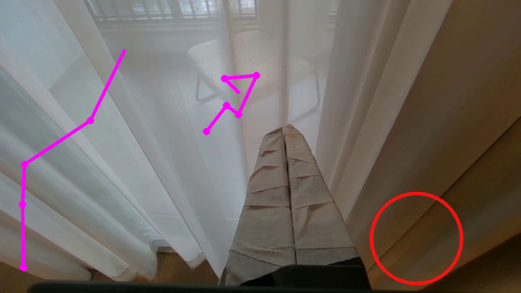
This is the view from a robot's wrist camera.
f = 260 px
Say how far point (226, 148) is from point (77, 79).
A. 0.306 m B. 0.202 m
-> A
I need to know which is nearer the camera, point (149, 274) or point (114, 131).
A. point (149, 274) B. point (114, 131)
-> B
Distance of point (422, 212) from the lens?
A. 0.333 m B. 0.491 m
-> B
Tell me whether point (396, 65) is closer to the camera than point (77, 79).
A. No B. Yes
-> B
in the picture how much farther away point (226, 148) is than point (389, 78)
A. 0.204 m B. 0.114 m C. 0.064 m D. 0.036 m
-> A
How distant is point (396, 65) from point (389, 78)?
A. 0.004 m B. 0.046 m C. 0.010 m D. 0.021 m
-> D
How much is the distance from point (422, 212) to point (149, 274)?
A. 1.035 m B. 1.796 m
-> A
